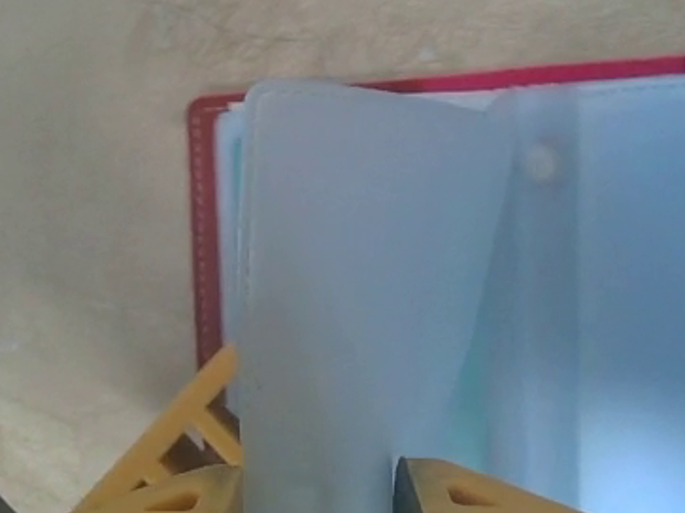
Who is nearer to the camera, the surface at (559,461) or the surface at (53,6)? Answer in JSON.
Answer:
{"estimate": "surface at (559,461)"}
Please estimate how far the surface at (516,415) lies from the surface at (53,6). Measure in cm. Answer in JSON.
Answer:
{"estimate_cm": 15.5}
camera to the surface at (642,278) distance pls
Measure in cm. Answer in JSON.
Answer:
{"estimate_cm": 11.3}
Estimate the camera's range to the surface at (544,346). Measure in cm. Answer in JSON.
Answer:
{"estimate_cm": 12.3}
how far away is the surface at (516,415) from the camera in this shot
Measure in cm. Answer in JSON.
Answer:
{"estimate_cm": 12.8}
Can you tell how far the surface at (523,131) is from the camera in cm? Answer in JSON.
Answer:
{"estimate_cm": 12.0}
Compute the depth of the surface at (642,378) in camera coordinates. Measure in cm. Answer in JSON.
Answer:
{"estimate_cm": 11.5}
